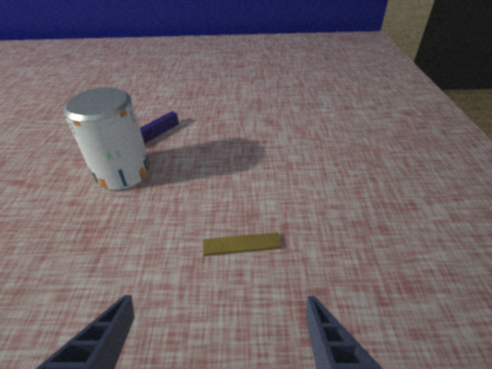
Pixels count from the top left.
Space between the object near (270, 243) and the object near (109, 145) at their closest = 5.2 in
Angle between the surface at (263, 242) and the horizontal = 1°
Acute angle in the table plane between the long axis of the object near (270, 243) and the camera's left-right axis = 6°
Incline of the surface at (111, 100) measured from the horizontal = 0°
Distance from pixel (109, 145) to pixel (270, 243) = 8.4 in
